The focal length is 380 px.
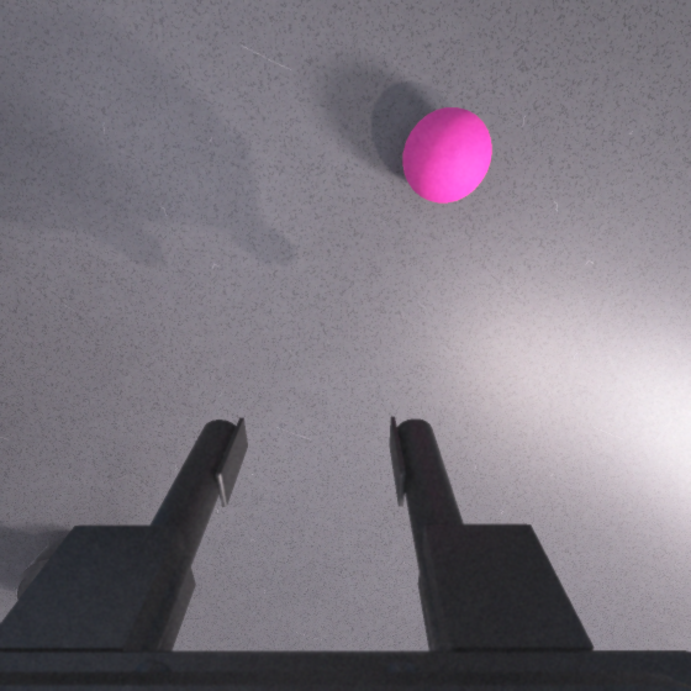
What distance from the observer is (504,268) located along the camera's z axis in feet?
0.629

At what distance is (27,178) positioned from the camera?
0.592 ft

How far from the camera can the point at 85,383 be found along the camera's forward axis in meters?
0.220

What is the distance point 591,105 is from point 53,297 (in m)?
0.277

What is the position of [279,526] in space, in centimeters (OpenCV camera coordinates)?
(-4.5, 12.3, 25.8)

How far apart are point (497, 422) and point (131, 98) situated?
0.248 metres

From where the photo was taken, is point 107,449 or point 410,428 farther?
point 107,449

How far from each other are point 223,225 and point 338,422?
12.6 cm

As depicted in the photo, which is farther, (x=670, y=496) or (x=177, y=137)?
(x=670, y=496)

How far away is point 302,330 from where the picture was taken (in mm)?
206

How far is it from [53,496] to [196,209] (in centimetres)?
21.7

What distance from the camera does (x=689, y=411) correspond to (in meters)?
0.220

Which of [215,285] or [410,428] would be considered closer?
[410,428]

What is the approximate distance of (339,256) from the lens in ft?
0.627

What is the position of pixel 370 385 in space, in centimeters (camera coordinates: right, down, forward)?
(1.5, 2.3, 21.7)

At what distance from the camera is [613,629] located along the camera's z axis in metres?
0.290

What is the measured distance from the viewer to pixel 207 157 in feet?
0.577
